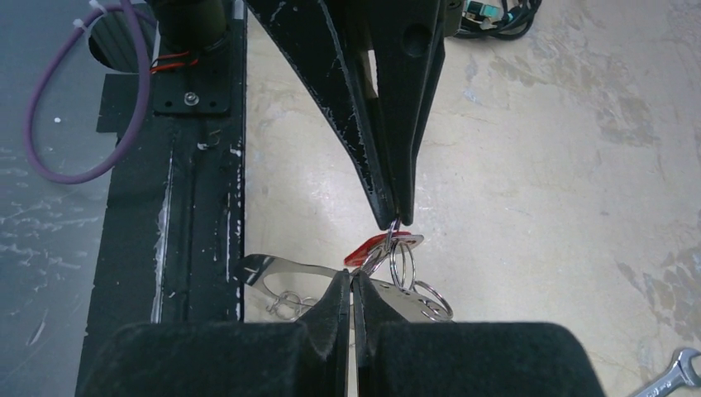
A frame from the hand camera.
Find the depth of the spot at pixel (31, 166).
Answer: 30.2 cm
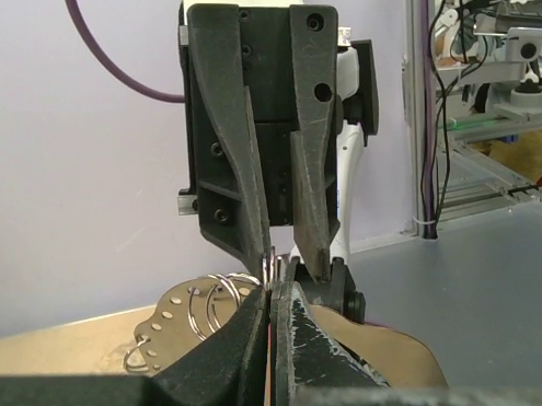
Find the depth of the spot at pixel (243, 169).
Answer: 17.5 cm
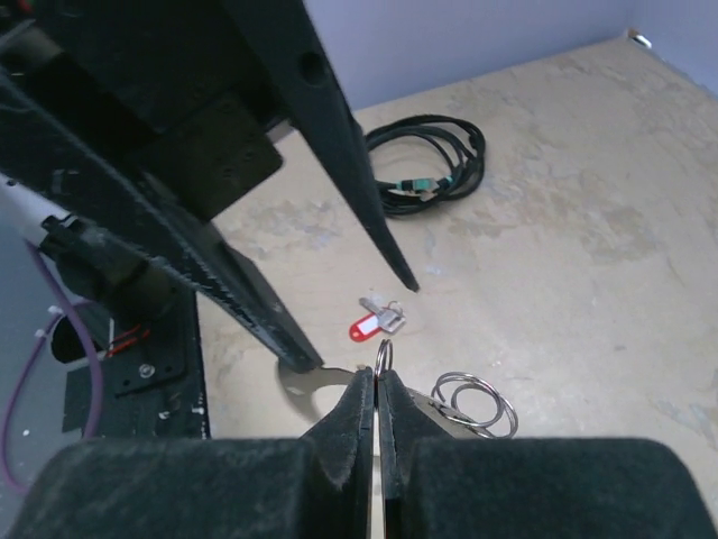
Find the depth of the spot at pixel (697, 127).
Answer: 59.4 cm
